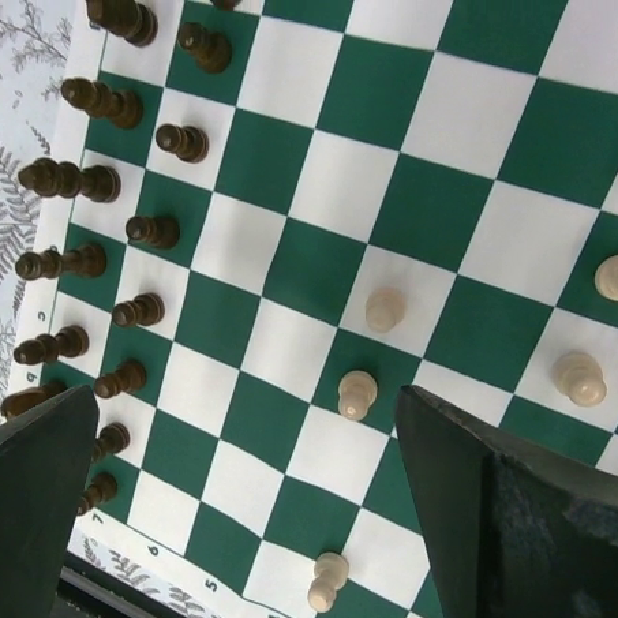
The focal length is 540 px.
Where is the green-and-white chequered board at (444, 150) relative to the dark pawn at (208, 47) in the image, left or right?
Right
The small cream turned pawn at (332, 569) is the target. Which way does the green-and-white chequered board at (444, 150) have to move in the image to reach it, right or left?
Left
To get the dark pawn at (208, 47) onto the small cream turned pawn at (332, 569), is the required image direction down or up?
Down
